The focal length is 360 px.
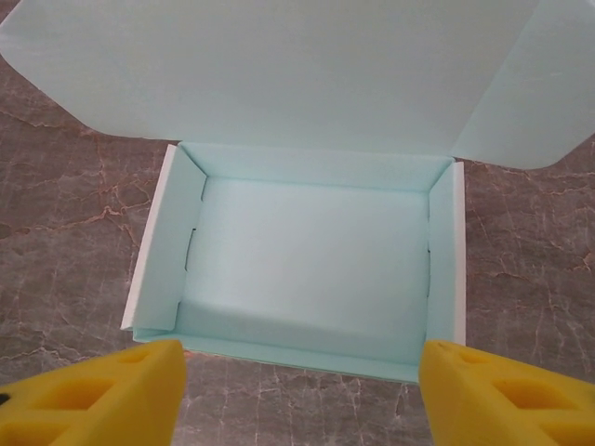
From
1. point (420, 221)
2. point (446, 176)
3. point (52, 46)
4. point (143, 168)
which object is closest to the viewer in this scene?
point (52, 46)

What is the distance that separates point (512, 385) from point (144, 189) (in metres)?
0.23

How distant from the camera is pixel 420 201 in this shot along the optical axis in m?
0.22

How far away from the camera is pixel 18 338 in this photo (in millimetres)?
218

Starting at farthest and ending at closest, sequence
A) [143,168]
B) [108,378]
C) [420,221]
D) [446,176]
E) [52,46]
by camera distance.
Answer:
[143,168] > [420,221] > [446,176] > [52,46] > [108,378]

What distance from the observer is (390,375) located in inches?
6.39

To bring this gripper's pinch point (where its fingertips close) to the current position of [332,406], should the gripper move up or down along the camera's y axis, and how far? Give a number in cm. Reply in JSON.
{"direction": "down", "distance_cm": 6.2}

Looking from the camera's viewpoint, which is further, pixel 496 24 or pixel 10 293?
pixel 10 293

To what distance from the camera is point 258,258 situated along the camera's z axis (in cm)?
21.6

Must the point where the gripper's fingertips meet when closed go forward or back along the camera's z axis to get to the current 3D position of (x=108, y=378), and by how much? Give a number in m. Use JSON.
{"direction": "back", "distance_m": 0.022}

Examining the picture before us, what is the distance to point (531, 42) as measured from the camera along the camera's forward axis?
4.06 inches

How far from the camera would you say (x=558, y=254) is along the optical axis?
0.20m

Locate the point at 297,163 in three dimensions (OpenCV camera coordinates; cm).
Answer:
(-0.2, -3.2, 20.2)

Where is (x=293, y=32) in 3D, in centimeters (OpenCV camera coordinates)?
(-0.3, -5.9, 11.4)

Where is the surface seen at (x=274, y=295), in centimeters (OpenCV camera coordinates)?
(-1.5, 4.4, 20.9)

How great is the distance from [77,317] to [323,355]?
0.493 ft

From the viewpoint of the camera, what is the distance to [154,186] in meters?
0.24

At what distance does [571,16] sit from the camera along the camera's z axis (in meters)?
0.09

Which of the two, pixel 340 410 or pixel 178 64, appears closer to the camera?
pixel 178 64

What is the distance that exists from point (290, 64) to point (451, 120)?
0.226 feet

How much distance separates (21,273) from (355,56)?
0.801ft

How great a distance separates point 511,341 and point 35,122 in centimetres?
34.8

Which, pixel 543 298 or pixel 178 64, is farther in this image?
pixel 543 298

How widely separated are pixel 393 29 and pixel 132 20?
8.2 cm

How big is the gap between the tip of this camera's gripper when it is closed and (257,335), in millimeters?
116

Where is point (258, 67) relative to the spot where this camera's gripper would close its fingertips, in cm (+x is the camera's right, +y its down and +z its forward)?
(-1.6, -9.0, 3.7)

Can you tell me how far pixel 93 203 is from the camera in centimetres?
24.2
